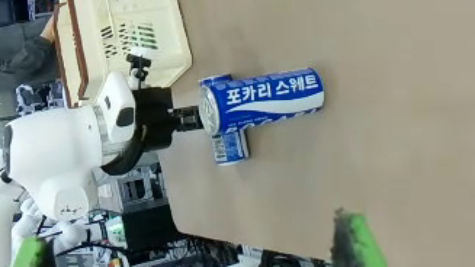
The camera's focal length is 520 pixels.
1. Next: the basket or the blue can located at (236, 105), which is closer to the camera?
blue can
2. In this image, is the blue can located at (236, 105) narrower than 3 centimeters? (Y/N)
N
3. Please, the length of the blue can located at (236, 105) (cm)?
14.0
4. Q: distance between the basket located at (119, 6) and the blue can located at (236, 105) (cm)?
46.4
